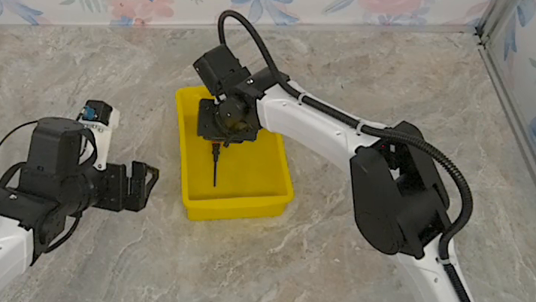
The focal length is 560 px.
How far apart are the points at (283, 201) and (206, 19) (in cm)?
49.0
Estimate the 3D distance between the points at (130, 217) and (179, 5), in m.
0.483
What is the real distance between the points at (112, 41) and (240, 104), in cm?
50.4
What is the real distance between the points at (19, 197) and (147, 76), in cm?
54.8
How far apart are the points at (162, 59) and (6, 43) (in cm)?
34.0
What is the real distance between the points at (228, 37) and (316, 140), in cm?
56.0
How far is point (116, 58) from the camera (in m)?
1.175
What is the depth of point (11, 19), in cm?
124.5
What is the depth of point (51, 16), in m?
1.243
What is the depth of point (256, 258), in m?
0.910
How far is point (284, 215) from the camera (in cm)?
95.8
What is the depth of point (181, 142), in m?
0.957
